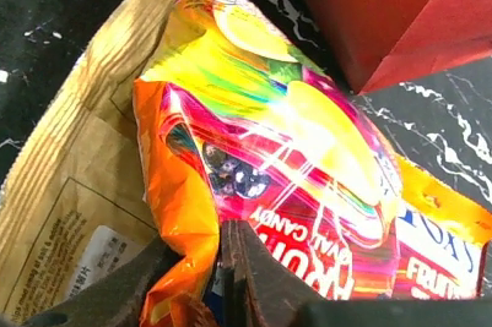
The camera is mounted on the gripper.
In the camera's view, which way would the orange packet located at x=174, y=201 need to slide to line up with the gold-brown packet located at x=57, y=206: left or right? left
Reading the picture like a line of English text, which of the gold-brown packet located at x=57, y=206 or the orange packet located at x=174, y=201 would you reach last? the orange packet
